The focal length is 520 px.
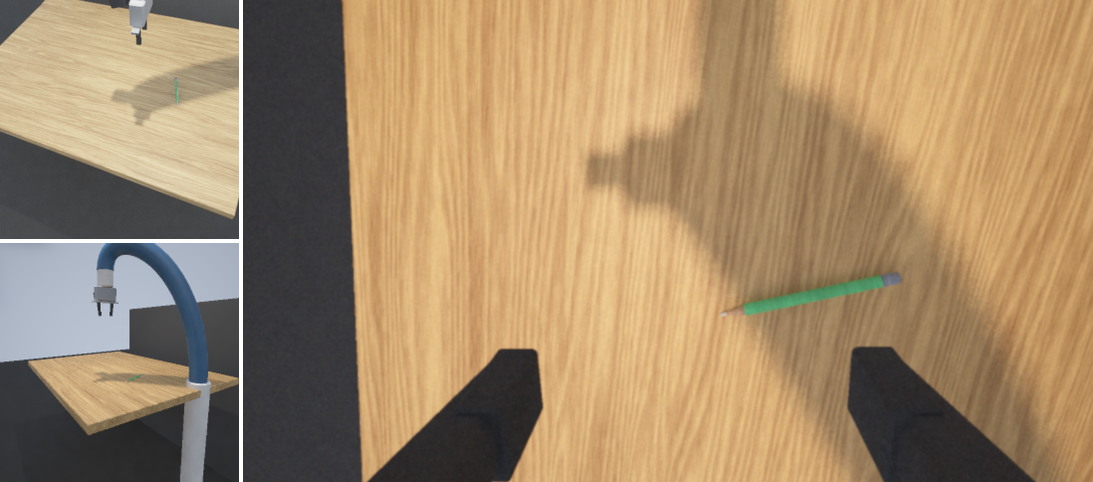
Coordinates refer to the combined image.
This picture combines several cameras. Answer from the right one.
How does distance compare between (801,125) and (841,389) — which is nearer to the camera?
(801,125)

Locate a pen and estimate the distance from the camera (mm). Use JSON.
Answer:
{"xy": [815, 294], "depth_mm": 362}

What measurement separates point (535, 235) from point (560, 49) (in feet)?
0.412

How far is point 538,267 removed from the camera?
0.376 metres

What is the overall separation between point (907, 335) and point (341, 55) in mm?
1034

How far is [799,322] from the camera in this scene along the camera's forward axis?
0.377 metres

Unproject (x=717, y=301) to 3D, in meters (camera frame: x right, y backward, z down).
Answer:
(0.036, -0.376, 0.043)

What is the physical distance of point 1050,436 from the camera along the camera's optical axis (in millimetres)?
391

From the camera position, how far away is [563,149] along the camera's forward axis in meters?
0.353

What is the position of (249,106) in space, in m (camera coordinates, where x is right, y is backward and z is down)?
(-0.779, -0.980, -0.252)

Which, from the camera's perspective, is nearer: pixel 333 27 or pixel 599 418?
pixel 599 418

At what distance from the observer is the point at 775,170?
349 mm

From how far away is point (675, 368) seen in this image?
391 mm

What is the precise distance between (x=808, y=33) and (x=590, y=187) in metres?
0.172

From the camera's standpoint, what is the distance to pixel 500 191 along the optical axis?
362 millimetres

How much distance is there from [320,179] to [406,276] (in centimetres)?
80.2

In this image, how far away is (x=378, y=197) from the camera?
1.206 feet

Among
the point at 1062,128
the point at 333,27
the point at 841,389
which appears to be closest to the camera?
the point at 1062,128
